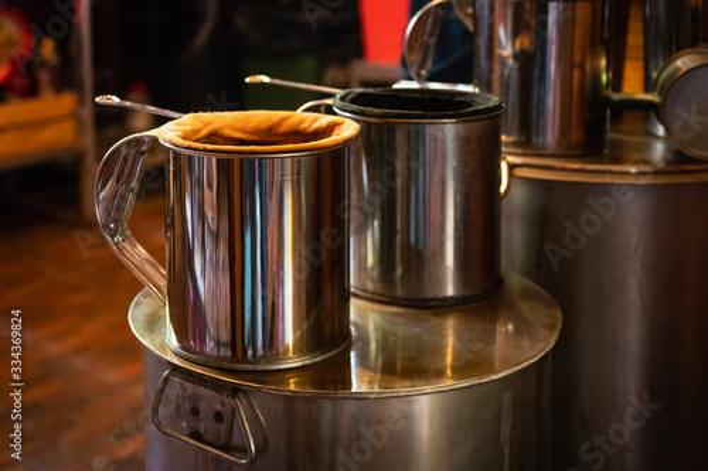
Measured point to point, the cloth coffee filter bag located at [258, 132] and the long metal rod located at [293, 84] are 83 mm apart.
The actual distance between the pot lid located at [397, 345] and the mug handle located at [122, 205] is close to 208 mm.
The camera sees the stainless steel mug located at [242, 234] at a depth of 915 mm.
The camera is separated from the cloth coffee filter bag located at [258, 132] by 1002 mm.
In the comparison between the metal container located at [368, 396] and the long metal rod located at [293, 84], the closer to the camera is the metal container.
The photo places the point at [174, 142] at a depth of 920 mm.
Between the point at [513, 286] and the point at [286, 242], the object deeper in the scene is the point at [513, 286].
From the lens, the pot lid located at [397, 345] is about 995 mm away.
